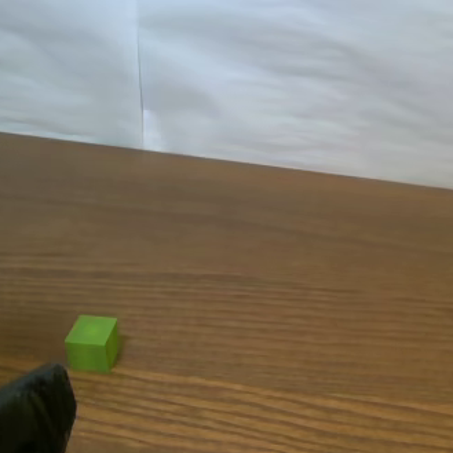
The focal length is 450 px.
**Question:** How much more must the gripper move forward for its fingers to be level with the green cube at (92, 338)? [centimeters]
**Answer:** 16 centimeters

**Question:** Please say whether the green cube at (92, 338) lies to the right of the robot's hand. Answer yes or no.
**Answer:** No

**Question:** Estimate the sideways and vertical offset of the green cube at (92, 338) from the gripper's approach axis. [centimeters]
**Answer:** 14 centimeters left, 12 centimeters down

